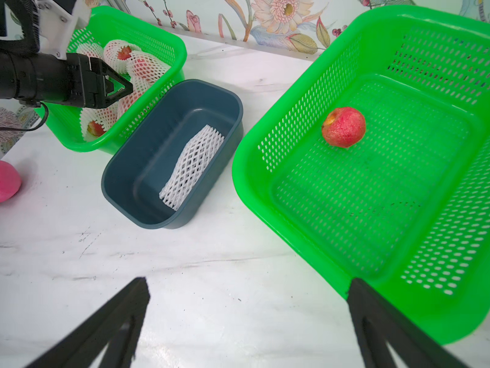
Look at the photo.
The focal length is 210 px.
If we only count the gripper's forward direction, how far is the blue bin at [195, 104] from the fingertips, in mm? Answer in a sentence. Looking down the gripper's axis, the fingertips are behind the blue bin at [195, 104] by 375 mm.
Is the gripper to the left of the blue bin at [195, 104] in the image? nope
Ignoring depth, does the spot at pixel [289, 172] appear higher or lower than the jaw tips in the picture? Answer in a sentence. In the picture, the spot at pixel [289, 172] appears higher than the jaw tips.
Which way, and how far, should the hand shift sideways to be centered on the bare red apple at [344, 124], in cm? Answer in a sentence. The lateral shift required before the jaws line up with the bare red apple at [344, 124] is 13.8 cm right.
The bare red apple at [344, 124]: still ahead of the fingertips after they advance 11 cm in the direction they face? yep
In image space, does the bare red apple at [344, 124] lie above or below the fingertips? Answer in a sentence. The bare red apple at [344, 124] appears above the fingertips in the image.
